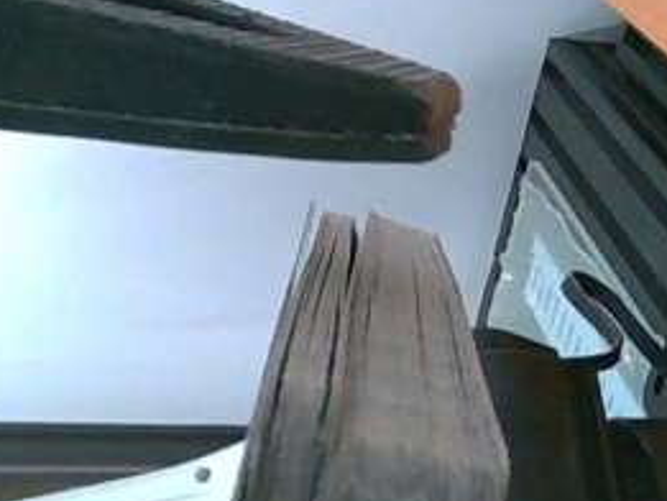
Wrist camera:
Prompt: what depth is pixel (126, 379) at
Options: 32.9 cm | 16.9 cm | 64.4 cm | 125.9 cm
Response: 64.4 cm

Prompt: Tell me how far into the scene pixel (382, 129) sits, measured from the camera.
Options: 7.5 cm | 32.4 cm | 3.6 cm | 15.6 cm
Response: 7.5 cm

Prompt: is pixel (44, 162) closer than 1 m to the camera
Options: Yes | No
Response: Yes

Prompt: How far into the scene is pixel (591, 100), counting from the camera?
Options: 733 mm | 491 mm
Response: 491 mm

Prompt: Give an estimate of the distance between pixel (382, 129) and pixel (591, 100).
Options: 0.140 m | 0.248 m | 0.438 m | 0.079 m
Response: 0.438 m

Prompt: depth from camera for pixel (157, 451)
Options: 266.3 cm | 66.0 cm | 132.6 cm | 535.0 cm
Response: 66.0 cm

